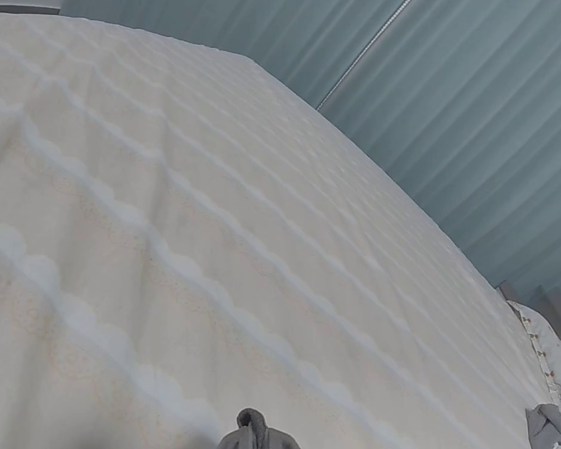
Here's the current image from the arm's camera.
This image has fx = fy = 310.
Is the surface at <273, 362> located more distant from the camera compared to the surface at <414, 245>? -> no
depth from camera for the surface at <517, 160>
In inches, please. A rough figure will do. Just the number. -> 50
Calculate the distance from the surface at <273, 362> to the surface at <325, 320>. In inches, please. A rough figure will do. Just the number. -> 3
